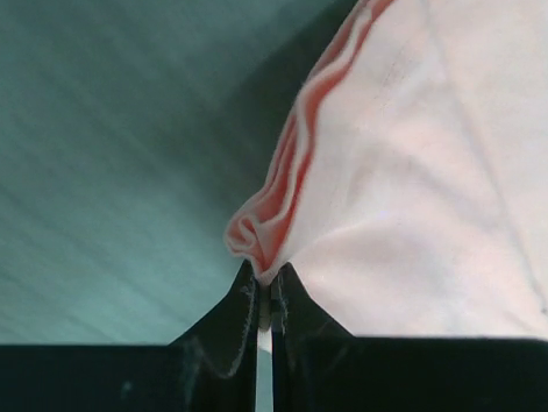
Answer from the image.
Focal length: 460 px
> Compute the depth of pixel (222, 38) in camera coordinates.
About 6.2 inches.
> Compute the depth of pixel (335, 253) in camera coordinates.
About 7.8 inches.
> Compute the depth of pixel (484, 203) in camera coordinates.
About 8.7 inches.
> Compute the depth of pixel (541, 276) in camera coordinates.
About 10.4 inches.
